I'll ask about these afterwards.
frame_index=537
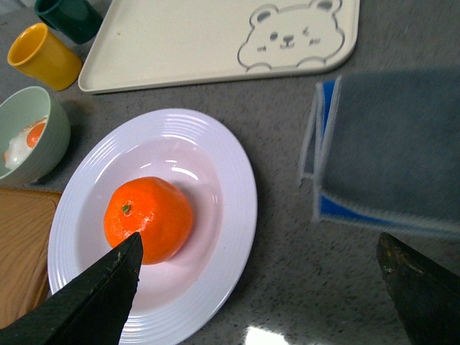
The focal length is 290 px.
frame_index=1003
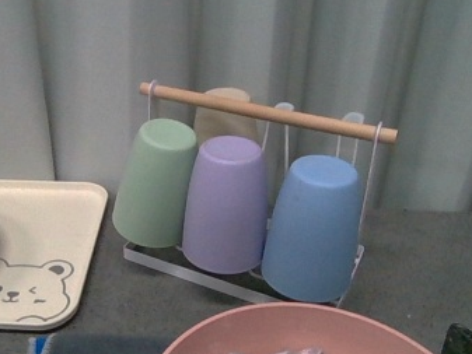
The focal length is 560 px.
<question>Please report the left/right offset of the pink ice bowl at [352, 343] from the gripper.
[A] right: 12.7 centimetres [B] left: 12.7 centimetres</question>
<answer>A</answer>
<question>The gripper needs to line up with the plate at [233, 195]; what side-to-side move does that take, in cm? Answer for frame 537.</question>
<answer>Left: 0.5 centimetres.</answer>
